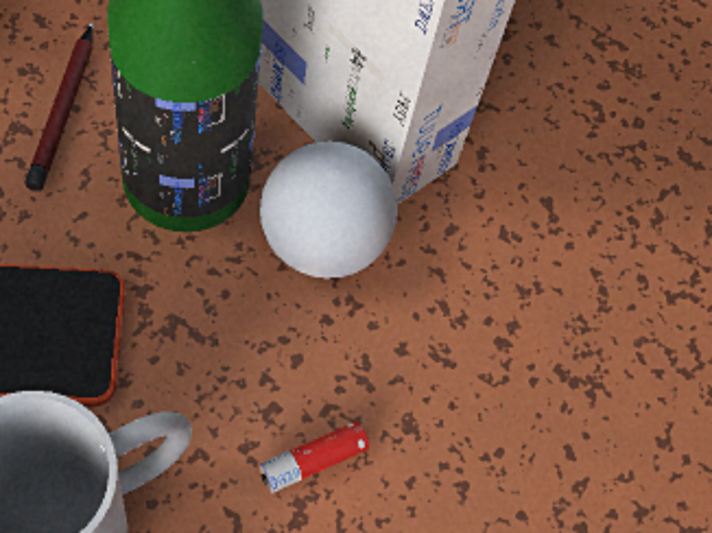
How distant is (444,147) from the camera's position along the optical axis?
60.6 cm

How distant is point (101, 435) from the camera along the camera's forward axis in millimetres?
454

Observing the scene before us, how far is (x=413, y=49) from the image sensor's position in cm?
51.1

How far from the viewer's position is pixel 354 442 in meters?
0.544

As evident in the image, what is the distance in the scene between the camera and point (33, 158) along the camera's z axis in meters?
0.600

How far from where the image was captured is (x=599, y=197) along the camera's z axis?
641 mm
